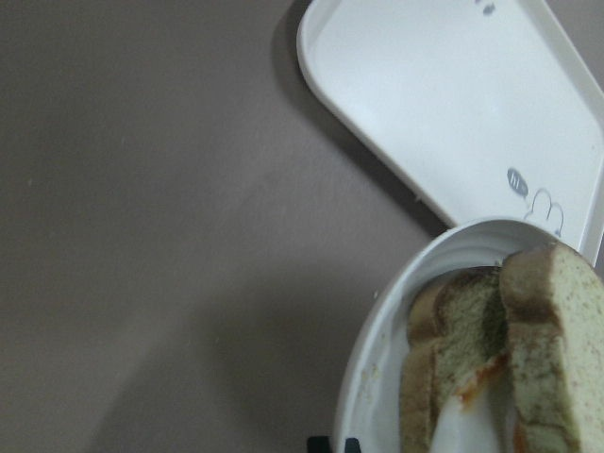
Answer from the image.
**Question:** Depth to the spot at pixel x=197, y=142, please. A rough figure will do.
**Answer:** Around 0.21 metres.

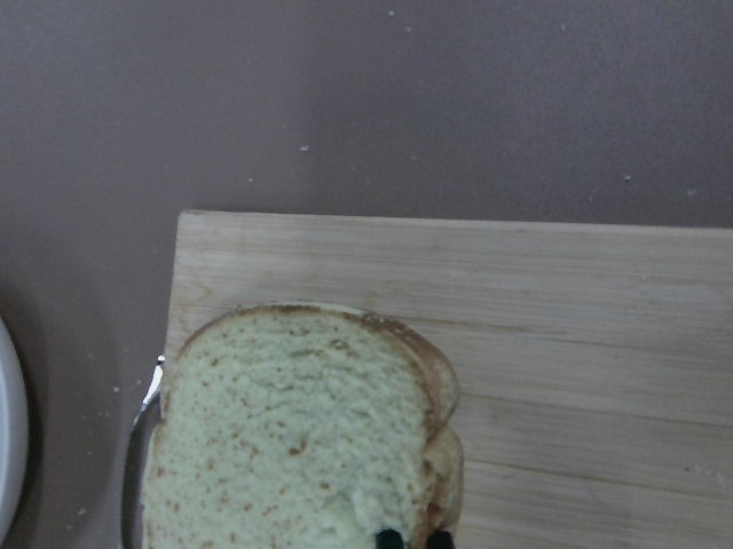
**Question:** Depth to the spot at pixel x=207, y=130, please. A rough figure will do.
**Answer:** Around 0.25 metres.

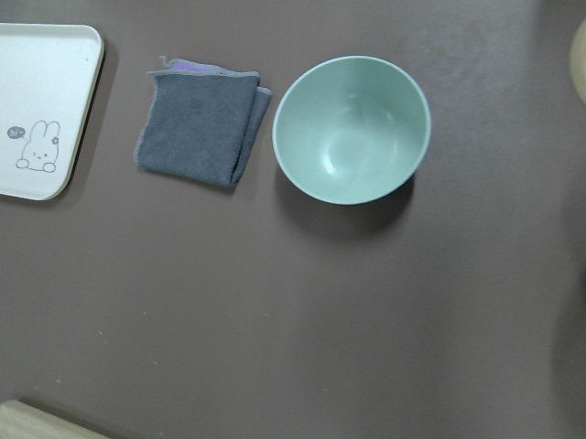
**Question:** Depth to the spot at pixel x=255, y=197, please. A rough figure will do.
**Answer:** Around 0.43 metres.

